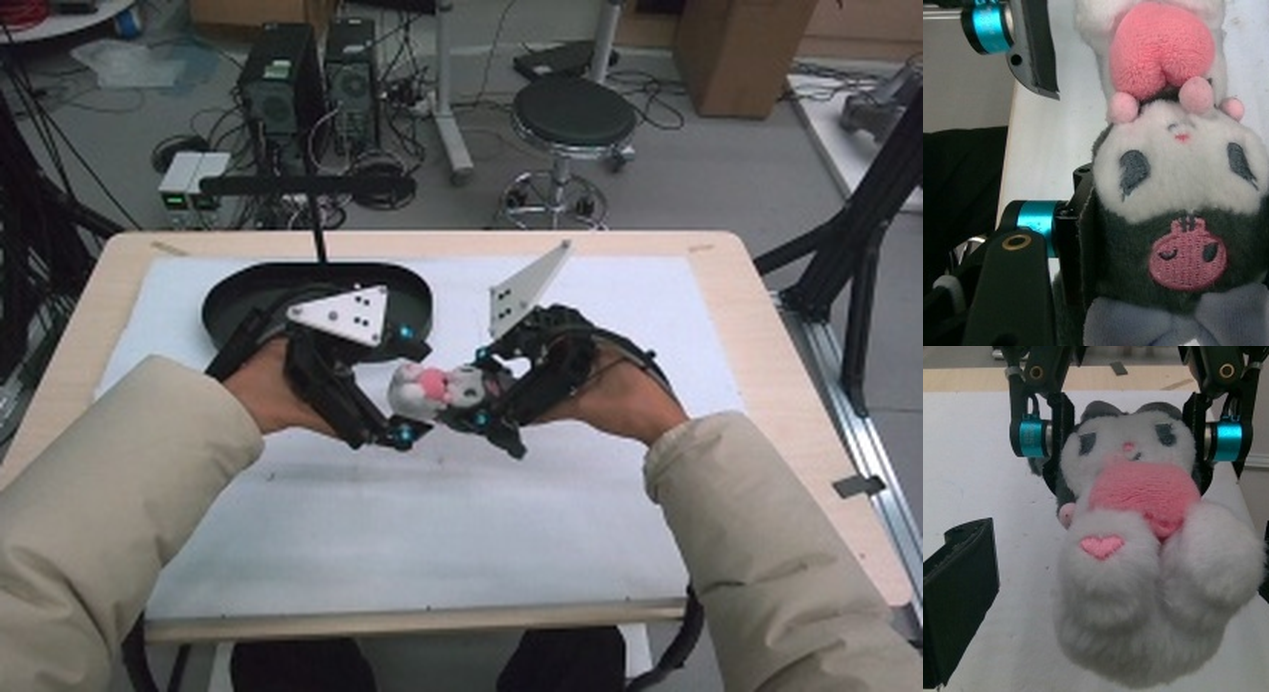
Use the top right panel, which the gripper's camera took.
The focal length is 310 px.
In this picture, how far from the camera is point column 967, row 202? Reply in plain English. Maybe 0.448 m.
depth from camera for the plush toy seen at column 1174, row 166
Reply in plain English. It's about 0.062 m away.
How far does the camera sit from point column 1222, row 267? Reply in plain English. About 0.061 m from the camera.
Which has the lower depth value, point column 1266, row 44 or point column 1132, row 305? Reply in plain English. It looks like point column 1132, row 305 is nearer.
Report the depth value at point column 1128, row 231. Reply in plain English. The depth is 0.062 m.
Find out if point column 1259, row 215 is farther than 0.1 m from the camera No.
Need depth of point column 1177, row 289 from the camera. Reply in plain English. Close to 0.062 m.
